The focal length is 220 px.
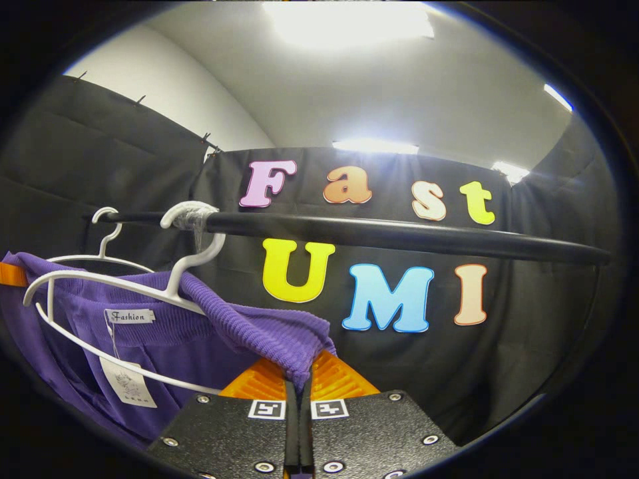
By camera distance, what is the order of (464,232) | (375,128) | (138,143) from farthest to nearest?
(375,128)
(138,143)
(464,232)

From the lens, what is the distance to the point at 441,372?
640 mm

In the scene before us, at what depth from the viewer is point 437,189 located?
0.923m

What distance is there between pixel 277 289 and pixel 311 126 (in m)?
2.587

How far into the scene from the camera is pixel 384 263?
836mm

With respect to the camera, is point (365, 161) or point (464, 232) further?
point (365, 161)

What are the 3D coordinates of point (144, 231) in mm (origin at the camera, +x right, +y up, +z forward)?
(-939, 59, 868)

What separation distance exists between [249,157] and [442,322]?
1374mm

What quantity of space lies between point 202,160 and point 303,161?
742mm

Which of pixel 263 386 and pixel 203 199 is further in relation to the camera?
pixel 203 199

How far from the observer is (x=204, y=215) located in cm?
15.8

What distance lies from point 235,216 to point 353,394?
0.150 meters

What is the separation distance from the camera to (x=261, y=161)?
3.623ft

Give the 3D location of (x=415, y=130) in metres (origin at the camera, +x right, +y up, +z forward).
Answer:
(1.299, 1.618, 2.266)

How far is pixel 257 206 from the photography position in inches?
39.51

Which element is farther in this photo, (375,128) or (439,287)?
(375,128)

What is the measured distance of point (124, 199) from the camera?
2.291 ft

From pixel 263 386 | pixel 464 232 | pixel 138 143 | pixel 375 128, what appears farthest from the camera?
pixel 375 128

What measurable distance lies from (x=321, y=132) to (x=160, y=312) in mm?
3071

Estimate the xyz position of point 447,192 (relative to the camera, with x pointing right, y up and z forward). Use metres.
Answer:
(0.647, 0.266, 0.912)

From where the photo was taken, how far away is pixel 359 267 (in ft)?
2.777

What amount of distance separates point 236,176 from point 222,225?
1089 millimetres

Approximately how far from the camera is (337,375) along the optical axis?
8.7 cm
